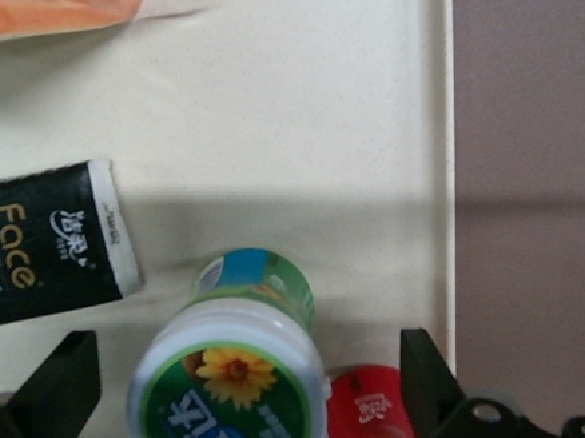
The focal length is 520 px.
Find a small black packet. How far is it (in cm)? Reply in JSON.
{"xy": [35, 245], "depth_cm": 19.2}
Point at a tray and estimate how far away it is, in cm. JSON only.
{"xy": [278, 118], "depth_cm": 21.2}
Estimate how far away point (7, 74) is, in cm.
21.2
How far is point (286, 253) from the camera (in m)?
0.22
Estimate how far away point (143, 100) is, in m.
0.21
